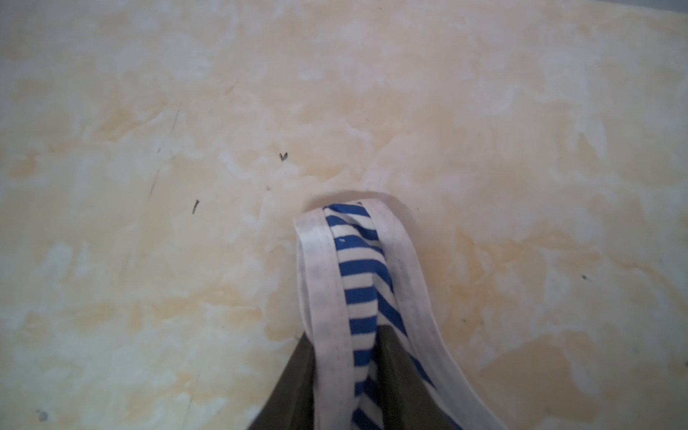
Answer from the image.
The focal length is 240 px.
> Straight-line distance, the spot at 287,341 to the shoulder strap near 350,283 (centimetres)?
3.8 cm
> Straight-line distance, the spot at 181,376 to the spot at 388,396 (centimetres)?
8.2 cm
> Straight-line distance, the spot at 442,183 to the spot at 345,320 (centimetres)?
7.4 cm
> Straight-line distance, the spot at 499,172 to the spot at 370,359 (centimetres)?
9.9 cm
> Range to the shoulder strap near 350,283 (centimetres)?
8.6 cm
> Guess how far the spot at 287,341 is from the lens. Give it in centimetres.
9.9 cm
